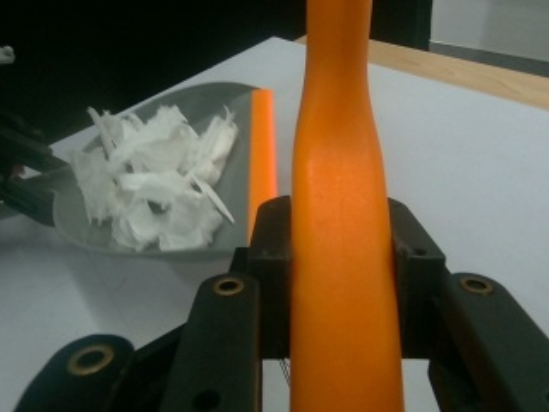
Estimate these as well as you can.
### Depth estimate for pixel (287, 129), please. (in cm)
39.5 cm

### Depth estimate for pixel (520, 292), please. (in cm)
21.6 cm

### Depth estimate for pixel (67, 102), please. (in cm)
50.7 cm

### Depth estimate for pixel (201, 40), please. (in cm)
57.2 cm

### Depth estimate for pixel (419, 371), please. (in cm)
19.8 cm

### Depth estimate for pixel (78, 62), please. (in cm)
49.5 cm

